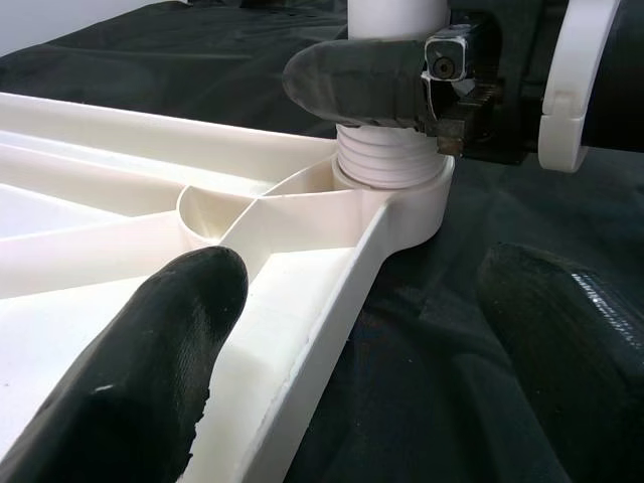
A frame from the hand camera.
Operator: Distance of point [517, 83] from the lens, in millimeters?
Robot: 115 millimeters
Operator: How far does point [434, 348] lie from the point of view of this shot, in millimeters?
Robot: 166 millimeters
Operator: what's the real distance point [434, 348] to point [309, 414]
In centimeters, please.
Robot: 5.8 centimeters
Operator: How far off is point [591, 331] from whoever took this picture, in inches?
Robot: 2.5 inches
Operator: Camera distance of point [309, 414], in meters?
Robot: 0.141 meters
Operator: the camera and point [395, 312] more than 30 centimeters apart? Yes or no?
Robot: No
